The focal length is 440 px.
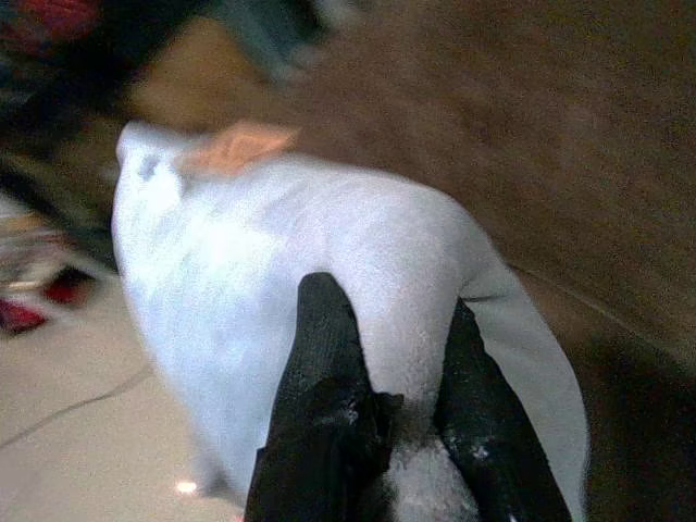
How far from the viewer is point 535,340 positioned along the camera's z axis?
114 mm

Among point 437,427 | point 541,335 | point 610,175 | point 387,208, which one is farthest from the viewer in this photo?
point 610,175

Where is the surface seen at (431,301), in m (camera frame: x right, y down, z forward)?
(0.013, 0.007, 0.068)

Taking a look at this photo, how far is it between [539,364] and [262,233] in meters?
0.082

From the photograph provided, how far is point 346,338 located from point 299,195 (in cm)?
6.7

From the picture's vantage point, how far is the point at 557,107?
1.325 feet

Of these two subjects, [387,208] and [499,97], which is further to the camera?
[499,97]

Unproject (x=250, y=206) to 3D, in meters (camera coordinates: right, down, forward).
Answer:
(-0.032, -0.016, 0.143)

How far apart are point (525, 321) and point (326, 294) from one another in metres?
0.063

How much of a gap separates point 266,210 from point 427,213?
0.062 metres

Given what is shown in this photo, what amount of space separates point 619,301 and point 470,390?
0.475 m

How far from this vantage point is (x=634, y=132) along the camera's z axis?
35.9 centimetres

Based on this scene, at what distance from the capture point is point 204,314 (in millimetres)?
135

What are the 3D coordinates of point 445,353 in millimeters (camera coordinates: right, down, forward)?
(15, 15, 67)

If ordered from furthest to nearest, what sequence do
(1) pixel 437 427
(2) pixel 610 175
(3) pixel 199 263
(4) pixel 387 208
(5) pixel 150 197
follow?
1. (2) pixel 610 175
2. (5) pixel 150 197
3. (3) pixel 199 263
4. (4) pixel 387 208
5. (1) pixel 437 427

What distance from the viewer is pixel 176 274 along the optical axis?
159 mm

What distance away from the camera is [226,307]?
12.7 centimetres

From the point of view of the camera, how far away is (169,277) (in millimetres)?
163

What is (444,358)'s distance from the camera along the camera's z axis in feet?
0.216

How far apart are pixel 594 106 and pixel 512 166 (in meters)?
0.101

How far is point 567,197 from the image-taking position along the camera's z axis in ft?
1.420

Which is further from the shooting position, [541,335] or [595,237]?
[595,237]

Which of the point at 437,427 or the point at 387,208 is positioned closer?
the point at 437,427
